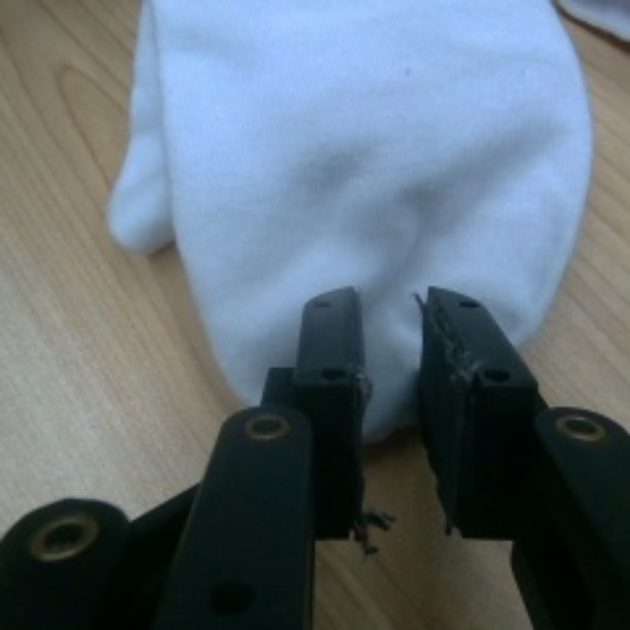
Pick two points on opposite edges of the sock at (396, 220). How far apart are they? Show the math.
Real span ~ 8.6 cm
Endpoints: (111, 220), (578, 220)
Span in pixels = 578 - 111 = 467 px
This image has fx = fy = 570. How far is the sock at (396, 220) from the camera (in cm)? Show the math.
Distance from the camera = focal length * real span / span in pixels = 570 * 8.6 / 467 = 10.5 cm
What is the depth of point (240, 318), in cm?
9.5
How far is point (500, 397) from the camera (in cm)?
7.1
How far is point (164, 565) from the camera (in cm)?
6.3
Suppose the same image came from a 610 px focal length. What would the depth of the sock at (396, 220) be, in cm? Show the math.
Distance from the camera = focal length * real span / span in pixels = 610 * 8.6 / 467 = 11.2 cm
